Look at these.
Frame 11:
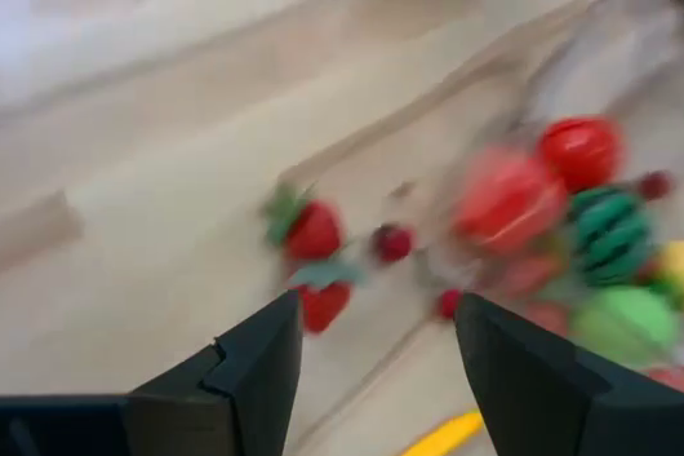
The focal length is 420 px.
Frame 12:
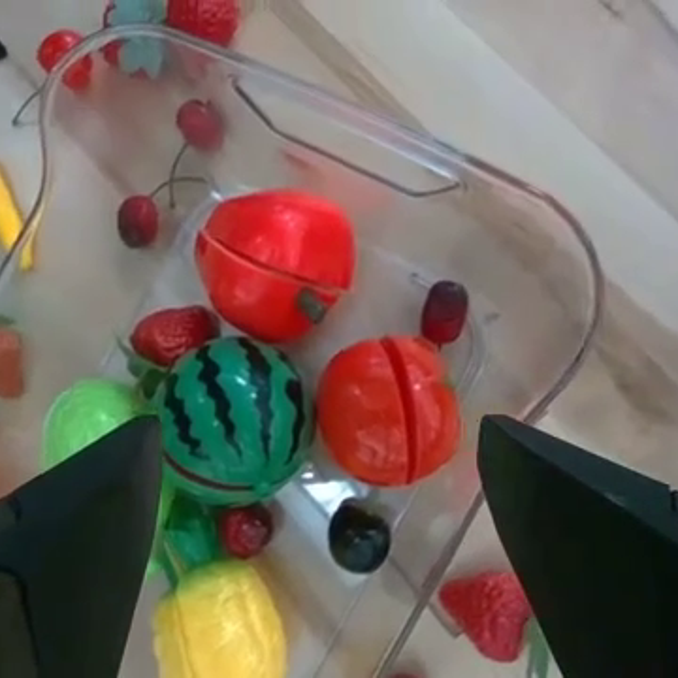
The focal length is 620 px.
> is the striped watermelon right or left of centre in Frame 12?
left
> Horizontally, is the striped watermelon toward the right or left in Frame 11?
right
